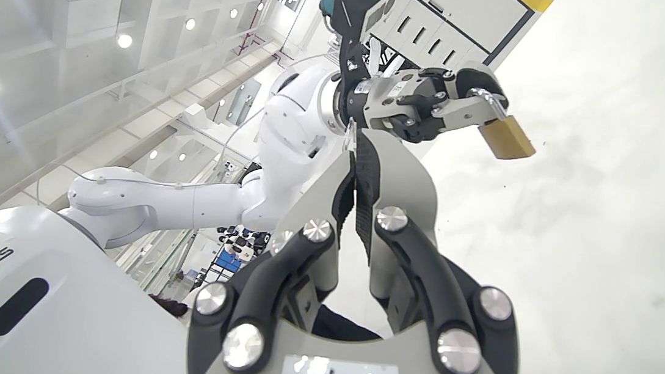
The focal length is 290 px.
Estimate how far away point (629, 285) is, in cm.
17.9
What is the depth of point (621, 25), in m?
0.291
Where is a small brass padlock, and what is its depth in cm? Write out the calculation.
Position in the image: (509, 140)
Endpoints: (482, 135), (511, 116)
Span in the image = sqrt((511 - 482)^2 + (135 - 116)^2) = 35 px
Physical span: about 2.7 cm
Depth = focal length * physical span / span in the image = 290 * 2.7 / 35 = 22.4 cm
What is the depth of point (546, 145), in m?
0.312
